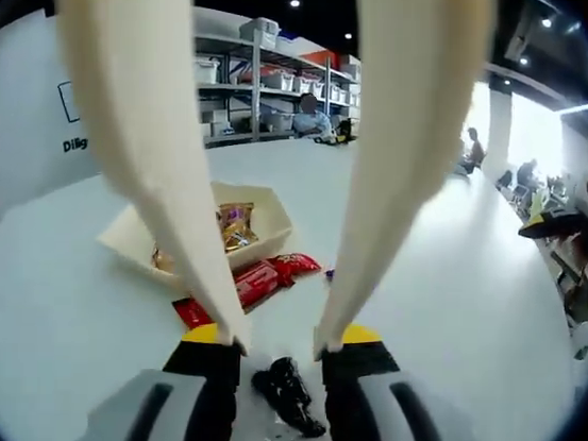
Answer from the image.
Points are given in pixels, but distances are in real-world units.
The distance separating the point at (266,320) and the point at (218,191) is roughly 21cm.
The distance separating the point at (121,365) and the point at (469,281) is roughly 32cm.
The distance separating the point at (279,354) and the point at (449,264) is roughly 22cm.
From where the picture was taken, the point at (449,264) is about 22cm away.
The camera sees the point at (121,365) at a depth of 9cm.
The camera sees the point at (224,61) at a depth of 226cm.
